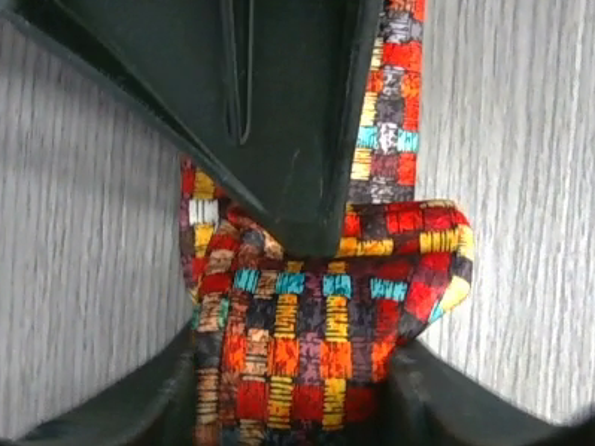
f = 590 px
(1) distance camera the point at (455,331)
In metres, please. Number only.
Solution: 0.158
(2) How far from the point at (501,202) is the point at (264,199) (metres)? Number only.
Solution: 0.073
(3) What's the depth of the point at (290,349) in this frame (metres)? Number only.
Solution: 0.117
(4) Does the point at (117,246) fall at a range of less than 0.089 m from the camera? (Y/N)
Solution: N
(5) What distance separates the point at (501,202) from the camera (metres)? Number only.
Solution: 0.162
